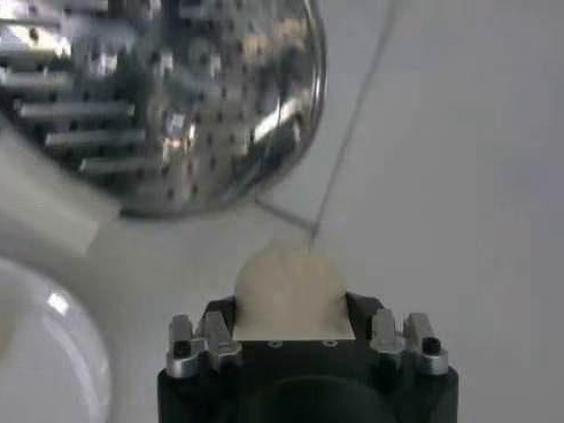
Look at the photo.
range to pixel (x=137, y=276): 47.6 cm
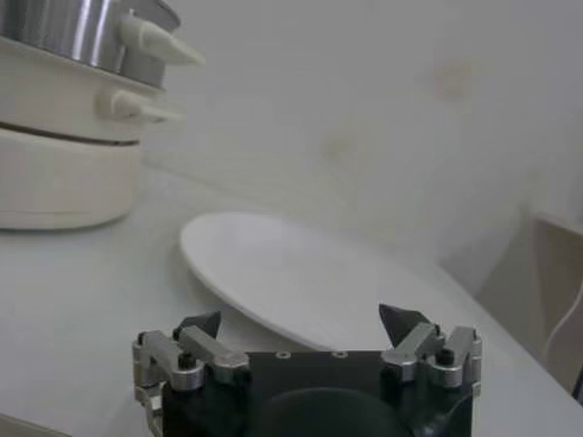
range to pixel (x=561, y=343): 74.2 cm
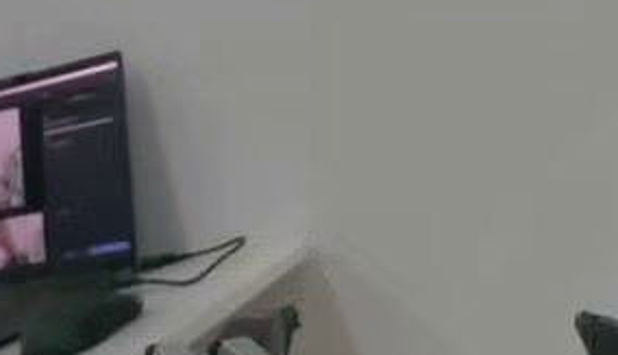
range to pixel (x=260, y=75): 82.1 cm
